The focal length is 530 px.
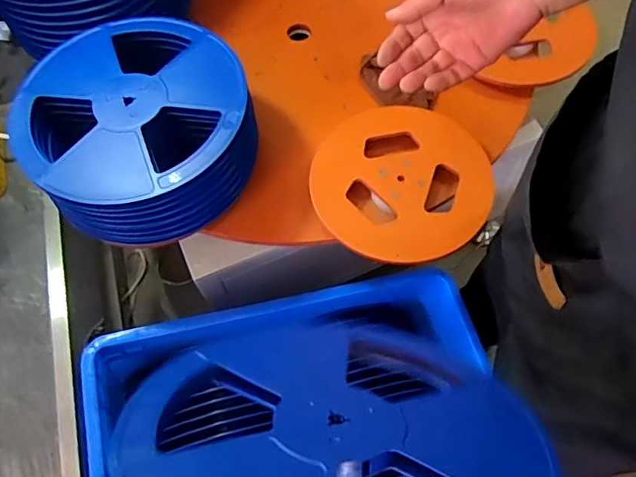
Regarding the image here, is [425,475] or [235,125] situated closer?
[425,475]

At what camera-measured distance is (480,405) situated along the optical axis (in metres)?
0.447

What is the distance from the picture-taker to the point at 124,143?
70.9 cm

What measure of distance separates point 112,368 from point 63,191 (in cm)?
29.8

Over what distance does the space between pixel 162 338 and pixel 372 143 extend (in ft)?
1.436

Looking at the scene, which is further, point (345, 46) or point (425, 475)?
point (345, 46)

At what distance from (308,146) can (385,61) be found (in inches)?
18.33

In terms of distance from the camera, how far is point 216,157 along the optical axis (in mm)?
695

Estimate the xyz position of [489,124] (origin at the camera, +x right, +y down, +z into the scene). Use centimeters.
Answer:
(29.4, -19.4, 90.1)

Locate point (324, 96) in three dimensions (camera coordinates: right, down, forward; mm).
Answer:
(13, -260, 967)

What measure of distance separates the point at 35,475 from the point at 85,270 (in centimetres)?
61.6

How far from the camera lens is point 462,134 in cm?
83.3

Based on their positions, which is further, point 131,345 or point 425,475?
point 131,345

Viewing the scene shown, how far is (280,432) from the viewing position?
1.274ft

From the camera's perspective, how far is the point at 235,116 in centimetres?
71.3

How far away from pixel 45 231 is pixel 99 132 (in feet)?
0.858

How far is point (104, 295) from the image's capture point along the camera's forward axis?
1.286m

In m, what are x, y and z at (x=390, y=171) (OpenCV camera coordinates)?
(0.112, -0.103, 0.808)

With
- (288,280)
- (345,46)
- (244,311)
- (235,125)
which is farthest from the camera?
(288,280)

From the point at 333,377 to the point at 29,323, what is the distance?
57.8 centimetres

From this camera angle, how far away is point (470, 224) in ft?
2.468

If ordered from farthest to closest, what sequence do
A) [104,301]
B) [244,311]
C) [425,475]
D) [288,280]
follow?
[104,301] > [288,280] > [244,311] > [425,475]

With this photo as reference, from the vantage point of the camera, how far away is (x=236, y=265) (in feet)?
2.941
